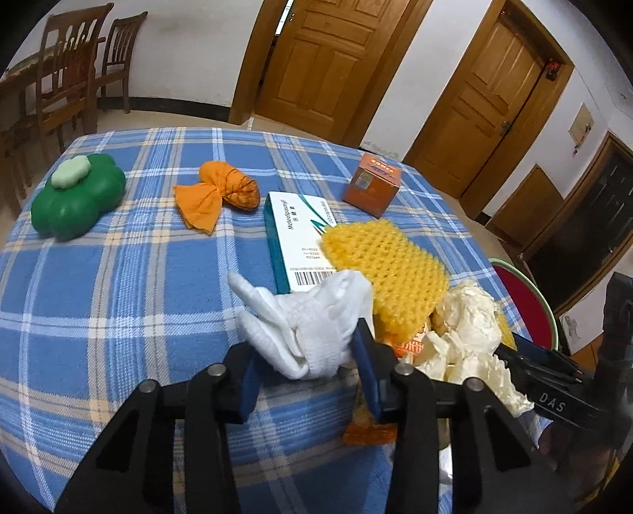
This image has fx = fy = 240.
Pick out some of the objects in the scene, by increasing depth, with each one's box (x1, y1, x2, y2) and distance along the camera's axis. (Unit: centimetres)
- orange snack wrapper: [343, 318, 430, 445]; 9.8 cm
- crumpled white paper: [413, 280, 534, 417]; 9.8 cm
- yellow mesh sponge: [322, 220, 449, 342]; 14.1 cm
- orange cloth: [174, 161, 260, 235]; 15.8 cm
- small orange box: [343, 153, 401, 218]; 21.5 cm

